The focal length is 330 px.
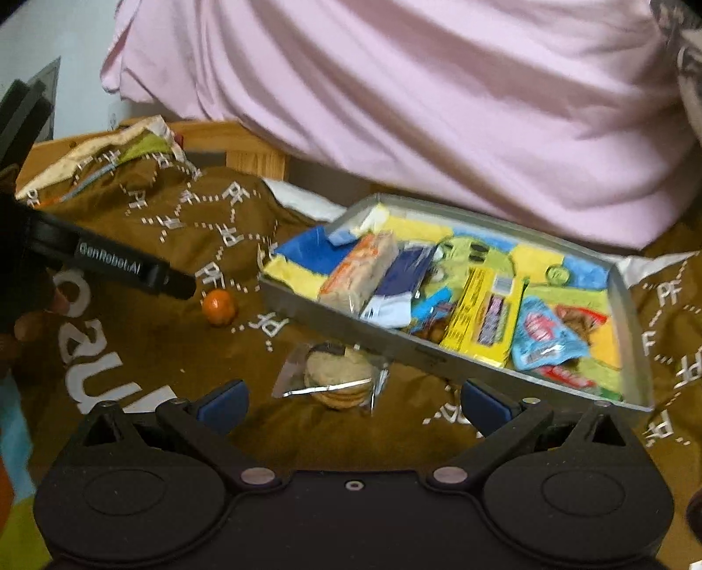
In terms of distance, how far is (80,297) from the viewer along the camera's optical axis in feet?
0.702

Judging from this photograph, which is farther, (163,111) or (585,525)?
(163,111)

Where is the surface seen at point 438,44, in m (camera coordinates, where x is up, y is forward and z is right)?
(0.368, 0.350, 0.118)

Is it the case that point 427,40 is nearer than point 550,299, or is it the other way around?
point 550,299

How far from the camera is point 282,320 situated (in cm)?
29.5

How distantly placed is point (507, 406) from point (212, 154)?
23.85 inches

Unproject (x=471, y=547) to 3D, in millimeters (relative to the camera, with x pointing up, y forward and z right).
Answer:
(-37, 37, 18)

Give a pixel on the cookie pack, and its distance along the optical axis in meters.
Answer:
(333, 376), 0.218 meters

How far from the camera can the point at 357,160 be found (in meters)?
0.435

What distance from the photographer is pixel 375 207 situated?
45.8cm

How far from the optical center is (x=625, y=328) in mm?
253

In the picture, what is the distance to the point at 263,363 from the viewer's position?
0.247m

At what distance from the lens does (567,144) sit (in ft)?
1.200

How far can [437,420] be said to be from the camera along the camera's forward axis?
0.212 m

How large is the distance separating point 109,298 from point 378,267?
0.261m

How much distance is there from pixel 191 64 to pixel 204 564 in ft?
2.393

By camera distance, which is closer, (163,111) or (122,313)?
(122,313)

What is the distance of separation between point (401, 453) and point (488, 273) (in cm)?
17.1
